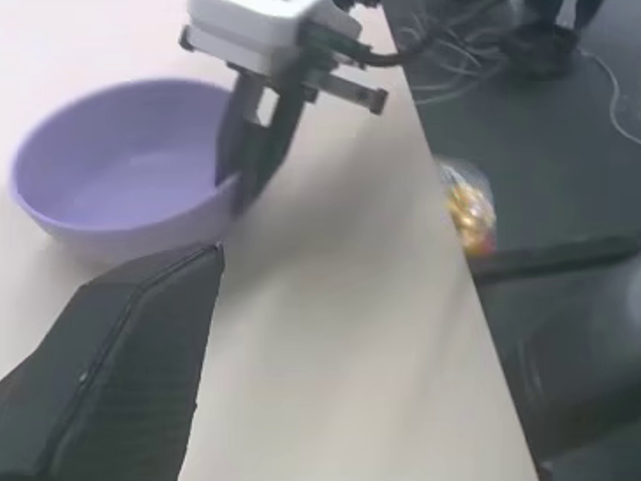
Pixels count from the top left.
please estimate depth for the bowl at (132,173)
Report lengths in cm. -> 44.2 cm.
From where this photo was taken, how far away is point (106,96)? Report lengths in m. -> 0.432 m.
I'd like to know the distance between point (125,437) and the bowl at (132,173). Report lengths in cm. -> 38.8 cm.
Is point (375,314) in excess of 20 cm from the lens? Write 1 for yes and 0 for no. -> 1
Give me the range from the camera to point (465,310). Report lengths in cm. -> 37.7 cm.
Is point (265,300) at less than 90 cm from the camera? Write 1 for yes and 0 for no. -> 1
